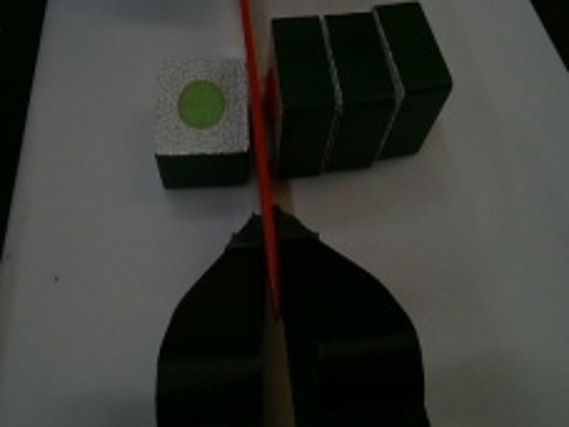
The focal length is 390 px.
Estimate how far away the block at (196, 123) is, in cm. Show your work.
Real size ≈ 3.4 cm
Edge pixels: (158, 123), (248, 123)
Apparent size = 248 − 158 = 90 px
Depth = focal length × real size ÷ apparent size = 390 × 3.4 ÷ 90 = 14.7 cm
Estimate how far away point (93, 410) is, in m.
0.127
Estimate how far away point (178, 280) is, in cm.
14.4
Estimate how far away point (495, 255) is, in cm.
15.2
